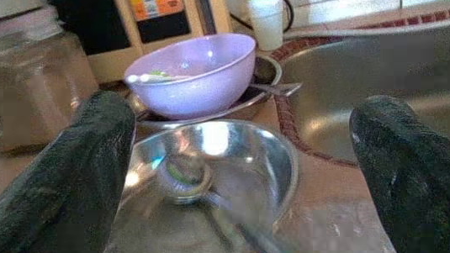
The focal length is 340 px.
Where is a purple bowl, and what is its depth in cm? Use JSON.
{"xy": [217, 60], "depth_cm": 40.6}
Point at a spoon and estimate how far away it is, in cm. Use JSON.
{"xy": [183, 176], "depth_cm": 26.2}
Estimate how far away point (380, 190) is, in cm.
8.4
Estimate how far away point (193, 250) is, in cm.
21.3
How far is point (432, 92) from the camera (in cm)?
53.2
